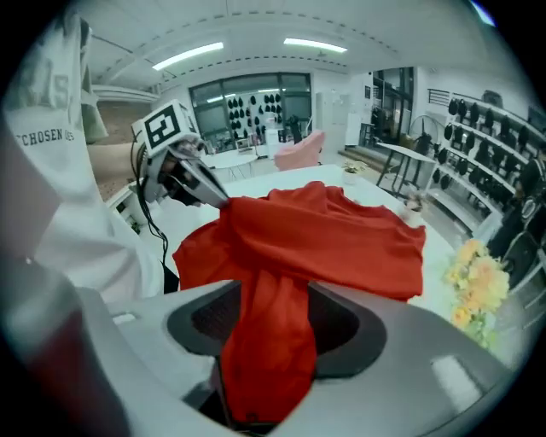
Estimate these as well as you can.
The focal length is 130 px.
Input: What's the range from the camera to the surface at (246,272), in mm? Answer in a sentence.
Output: The camera sees the surface at (246,272) at a depth of 195 mm.
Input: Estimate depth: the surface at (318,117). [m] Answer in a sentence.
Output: The surface at (318,117) sits 3.120 m from the camera.
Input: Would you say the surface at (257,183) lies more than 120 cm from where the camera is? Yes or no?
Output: No
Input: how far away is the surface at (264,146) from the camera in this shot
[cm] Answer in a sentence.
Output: In this image, the depth of the surface at (264,146) is roughly 364.3 cm.
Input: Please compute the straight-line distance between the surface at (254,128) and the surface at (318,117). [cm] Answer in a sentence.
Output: A straight line from the surface at (254,128) to the surface at (318,117) would be 196.3 cm long.
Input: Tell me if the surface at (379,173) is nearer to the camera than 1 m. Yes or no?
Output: No
